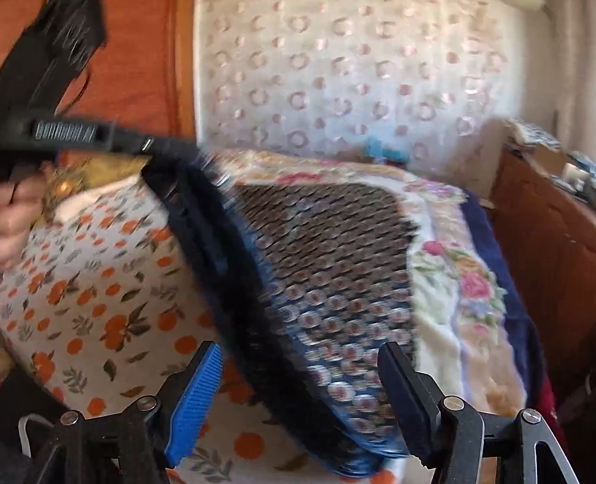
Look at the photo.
Operator: Distance to point (519, 97) exceeds distance to point (535, 257) by how much? (Unit: m)
Robot: ~0.3 m
Operator: camera to point (229, 26) distance pls
(Unit: m)
Robot: ~1.8 m
Operator: Depth to point (414, 34), please. (Unit: m)
Robot: ~1.5 m
Operator: Could you estimate how far point (277, 144) is from the camera? (Unit: m)
Robot: ~2.2 m
Operator: What's the distance from my viewpoint to point (119, 328)? (Unit: m)
Robot: ~0.2 m
Operator: how far is point (414, 34) from point (277, 144) in real life
(Unit: m)
Robot: ~1.4 m
